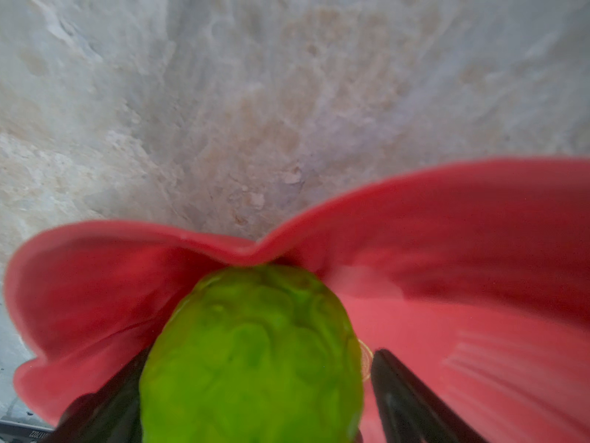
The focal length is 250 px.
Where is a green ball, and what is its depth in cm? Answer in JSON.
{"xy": [252, 356], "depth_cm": 5.9}
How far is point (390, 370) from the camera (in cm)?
8.2
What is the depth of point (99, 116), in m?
0.089
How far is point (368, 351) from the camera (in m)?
0.128
